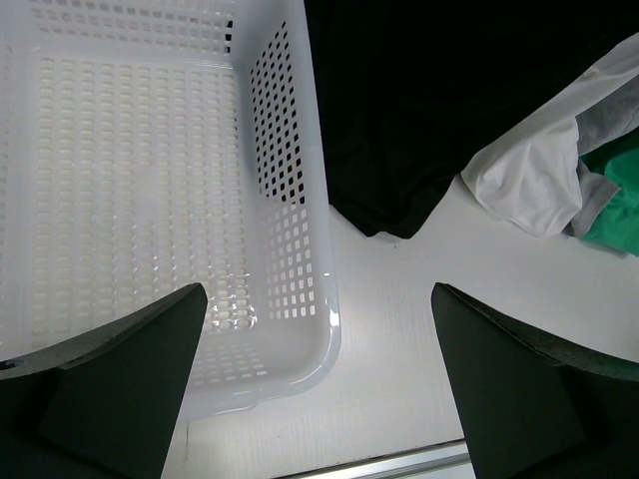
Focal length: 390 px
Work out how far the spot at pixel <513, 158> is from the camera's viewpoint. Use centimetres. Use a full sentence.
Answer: Measured from the camera, the spot at pixel <513, 158> is 42.3 cm away.
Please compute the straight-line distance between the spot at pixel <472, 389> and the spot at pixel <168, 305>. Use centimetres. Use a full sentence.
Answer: The spot at pixel <472, 389> and the spot at pixel <168, 305> are 9.3 cm apart.
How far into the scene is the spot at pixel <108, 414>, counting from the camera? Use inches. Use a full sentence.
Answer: The estimated depth of the spot at pixel <108, 414> from the camera is 3.3 in.
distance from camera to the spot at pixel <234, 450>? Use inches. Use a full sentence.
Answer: The spot at pixel <234, 450> has a depth from the camera of 13.1 in.
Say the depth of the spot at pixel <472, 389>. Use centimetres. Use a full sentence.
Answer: From the lens, the spot at pixel <472, 389> is about 11.1 cm away.
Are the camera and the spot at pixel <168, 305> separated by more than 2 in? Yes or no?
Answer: Yes.
